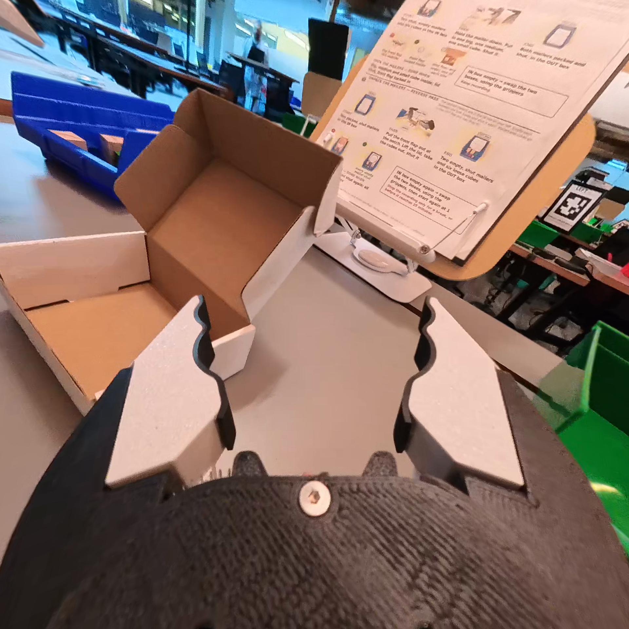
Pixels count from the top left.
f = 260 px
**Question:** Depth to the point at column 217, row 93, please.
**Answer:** 2984 millimetres.

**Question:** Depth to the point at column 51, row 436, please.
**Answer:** 155 millimetres.

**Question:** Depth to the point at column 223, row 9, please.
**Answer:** 4973 millimetres.

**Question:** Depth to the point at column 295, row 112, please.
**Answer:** 4090 millimetres.

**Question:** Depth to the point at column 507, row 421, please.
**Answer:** 68 millimetres.

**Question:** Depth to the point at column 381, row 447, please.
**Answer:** 221 millimetres.

